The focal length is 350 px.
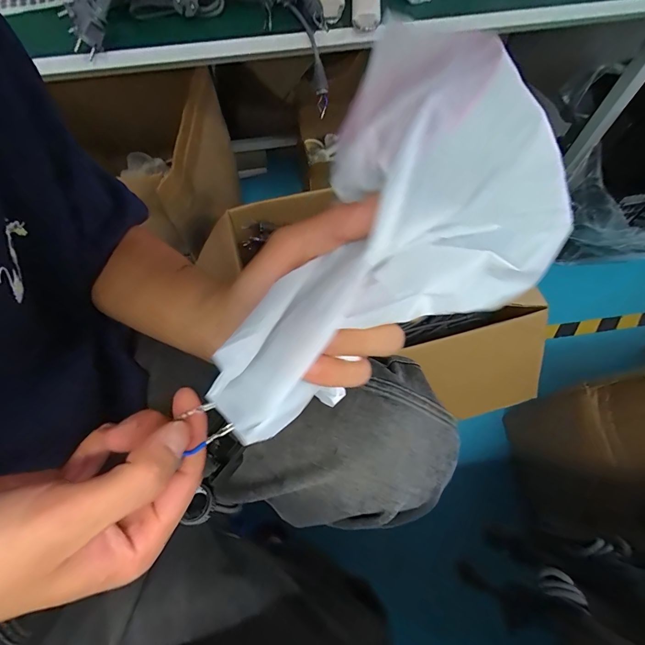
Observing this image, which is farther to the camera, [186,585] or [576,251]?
[576,251]

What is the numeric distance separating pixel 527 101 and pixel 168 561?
0.484 m

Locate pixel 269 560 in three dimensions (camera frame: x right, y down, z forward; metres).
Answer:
(-0.066, 0.298, 0.443)

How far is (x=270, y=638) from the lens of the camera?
40.1cm

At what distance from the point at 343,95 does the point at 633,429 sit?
3.615 feet

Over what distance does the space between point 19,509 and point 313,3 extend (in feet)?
2.101

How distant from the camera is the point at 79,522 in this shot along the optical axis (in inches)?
5.28

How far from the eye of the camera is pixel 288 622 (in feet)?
1.332

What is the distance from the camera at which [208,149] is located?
0.879 meters

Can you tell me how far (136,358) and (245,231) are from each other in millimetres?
425

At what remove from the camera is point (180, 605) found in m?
0.361

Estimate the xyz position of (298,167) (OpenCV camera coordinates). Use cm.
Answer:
(-8.6, -55.4, 126.1)

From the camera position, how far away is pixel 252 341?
0.160 m

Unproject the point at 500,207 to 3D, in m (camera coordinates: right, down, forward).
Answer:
(0.075, -0.049, 0.150)

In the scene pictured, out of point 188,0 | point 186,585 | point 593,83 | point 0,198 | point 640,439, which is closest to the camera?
point 0,198

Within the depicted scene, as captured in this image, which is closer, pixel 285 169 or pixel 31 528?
pixel 31 528

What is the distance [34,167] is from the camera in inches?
9.25

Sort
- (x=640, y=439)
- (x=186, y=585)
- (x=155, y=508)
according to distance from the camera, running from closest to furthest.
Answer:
(x=155, y=508) < (x=186, y=585) < (x=640, y=439)

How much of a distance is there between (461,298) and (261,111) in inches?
50.78

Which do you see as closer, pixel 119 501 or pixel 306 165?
pixel 119 501

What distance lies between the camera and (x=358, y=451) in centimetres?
24.3

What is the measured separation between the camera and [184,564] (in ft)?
1.249

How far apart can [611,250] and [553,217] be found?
1261 mm
